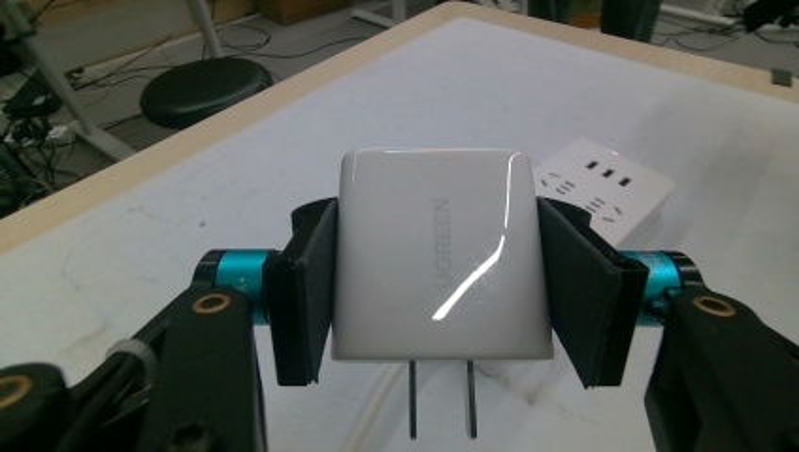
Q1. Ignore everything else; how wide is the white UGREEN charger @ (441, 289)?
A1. 5.0 cm

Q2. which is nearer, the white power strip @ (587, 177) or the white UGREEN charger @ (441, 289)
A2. the white UGREEN charger

